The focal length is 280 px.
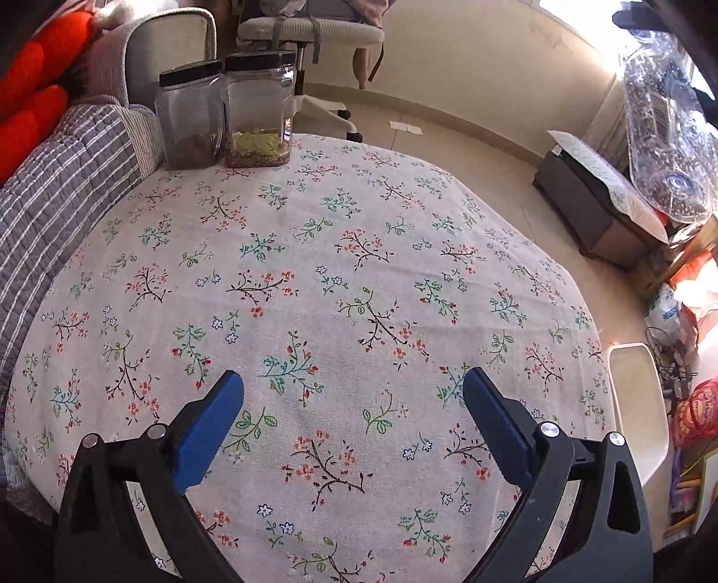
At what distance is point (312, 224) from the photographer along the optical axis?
282mm

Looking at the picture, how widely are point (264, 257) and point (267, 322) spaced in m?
0.071

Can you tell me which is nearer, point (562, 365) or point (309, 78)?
point (562, 365)

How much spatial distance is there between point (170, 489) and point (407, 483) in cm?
15.9

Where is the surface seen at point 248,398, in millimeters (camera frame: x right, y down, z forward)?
(-73, 70, 173)

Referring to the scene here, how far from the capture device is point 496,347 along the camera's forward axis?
22.3 cm

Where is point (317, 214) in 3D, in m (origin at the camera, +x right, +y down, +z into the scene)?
(-0.039, -0.090, 0.291)

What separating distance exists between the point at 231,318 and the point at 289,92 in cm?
28.9

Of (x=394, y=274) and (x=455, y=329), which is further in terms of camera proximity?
(x=394, y=274)

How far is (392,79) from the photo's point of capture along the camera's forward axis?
4.187ft

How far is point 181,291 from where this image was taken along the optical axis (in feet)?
0.690

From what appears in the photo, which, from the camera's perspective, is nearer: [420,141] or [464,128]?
[420,141]

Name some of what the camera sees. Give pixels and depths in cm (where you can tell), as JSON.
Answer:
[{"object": "white bin", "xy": [637, 403]}, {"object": "floral tablecloth", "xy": [314, 278], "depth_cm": 24.3}, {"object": "striped grey quilt", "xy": [49, 188]}]

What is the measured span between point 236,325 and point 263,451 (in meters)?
0.099

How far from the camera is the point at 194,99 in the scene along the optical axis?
0.246 meters

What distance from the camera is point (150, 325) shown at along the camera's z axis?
0.608 ft

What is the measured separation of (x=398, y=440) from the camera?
17.2 centimetres

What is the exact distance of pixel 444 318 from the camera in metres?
0.237
